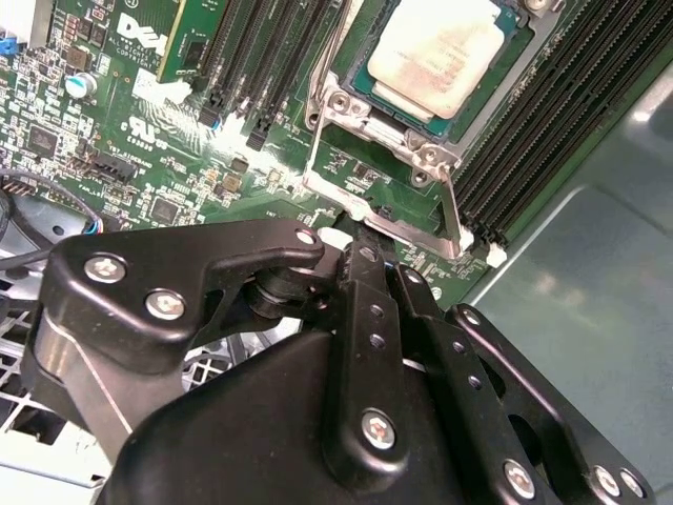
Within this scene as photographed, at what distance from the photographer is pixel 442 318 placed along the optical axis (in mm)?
112

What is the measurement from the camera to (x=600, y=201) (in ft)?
0.58

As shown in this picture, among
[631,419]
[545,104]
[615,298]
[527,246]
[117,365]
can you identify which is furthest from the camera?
[527,246]

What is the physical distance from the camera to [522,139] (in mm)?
185

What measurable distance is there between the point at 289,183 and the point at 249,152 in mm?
23

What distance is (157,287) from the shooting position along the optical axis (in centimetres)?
7.2

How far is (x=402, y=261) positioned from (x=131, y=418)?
17.3 centimetres

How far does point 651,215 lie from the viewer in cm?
15.5

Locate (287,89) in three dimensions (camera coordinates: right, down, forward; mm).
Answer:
(-20, -67, 174)

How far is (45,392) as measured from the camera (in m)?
0.07

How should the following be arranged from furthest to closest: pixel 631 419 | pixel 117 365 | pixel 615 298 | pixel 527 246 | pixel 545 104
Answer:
pixel 527 246
pixel 545 104
pixel 615 298
pixel 631 419
pixel 117 365

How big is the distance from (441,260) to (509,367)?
0.12 meters

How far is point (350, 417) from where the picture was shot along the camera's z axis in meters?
0.06

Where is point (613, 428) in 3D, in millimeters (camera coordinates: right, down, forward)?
(91, 58, 135)

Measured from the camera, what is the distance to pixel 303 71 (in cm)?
17.0

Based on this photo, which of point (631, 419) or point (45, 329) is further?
point (631, 419)

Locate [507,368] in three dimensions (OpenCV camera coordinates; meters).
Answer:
(0.044, 0.030, 0.105)

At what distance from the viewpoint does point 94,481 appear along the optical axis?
0.18 m

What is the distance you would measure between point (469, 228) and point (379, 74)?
8.1 cm

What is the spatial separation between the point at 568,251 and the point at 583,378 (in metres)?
0.06

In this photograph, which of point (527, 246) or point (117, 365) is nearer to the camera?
point (117, 365)

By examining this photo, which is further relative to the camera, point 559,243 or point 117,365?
point 559,243

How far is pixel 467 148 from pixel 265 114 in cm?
9.1
